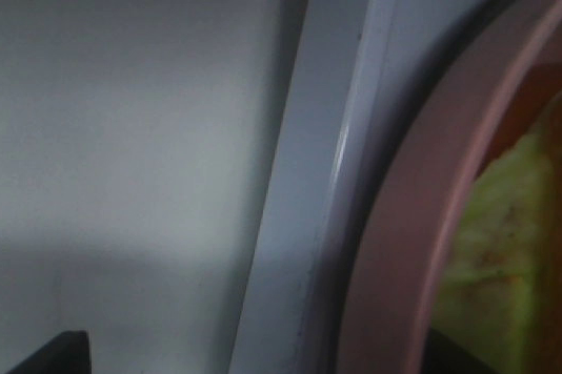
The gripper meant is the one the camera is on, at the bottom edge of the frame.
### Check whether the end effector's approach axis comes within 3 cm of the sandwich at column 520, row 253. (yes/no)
no

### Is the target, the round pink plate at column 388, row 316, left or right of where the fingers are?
Relative to the end effector, the round pink plate at column 388, row 316 falls on the right.

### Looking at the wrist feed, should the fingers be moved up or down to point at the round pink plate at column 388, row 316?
Aiming the end effector at the round pink plate at column 388, row 316 requires, in the camera image, a move up.

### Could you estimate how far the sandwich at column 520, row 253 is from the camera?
From the lens, the sandwich at column 520, row 253 is about 11 cm away.

